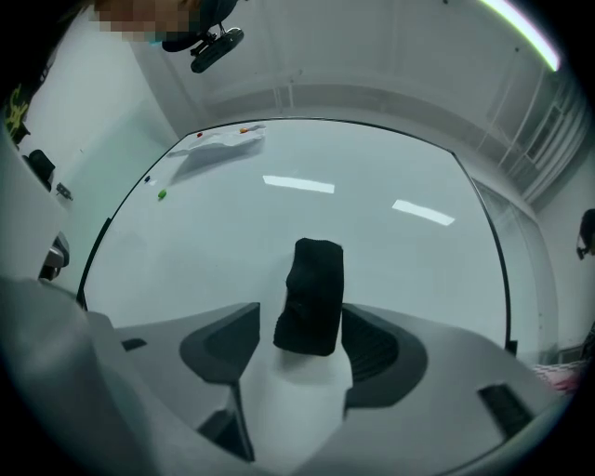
If I'm looking through this camera, how far away is the eraser near (311,296)?
a) 210 millimeters b) 96 millimeters
-> b
Estimate how far from the lens pixel (363,321) is.
a) 169 millimeters b) 112 millimeters c) 256 millimeters d) 74 millimeters
-> d
Not the pixel distance, the real one: how far is pixel (392,326) from the eraser near (311,296)?
a) 18 millimeters b) 10 millimeters c) 55 millimeters d) 31 millimeters
-> c
I want to know how far pixel (392,326) is from the camera.
a) 36 millimeters b) 22 millimeters c) 61 millimeters
-> c
90 millimeters — is pixel (227,217) closer than that to the camera?
a) Yes b) No
-> b
Is pixel (384,159) less than 100 millimeters from the camera?
a) No b) Yes
-> a
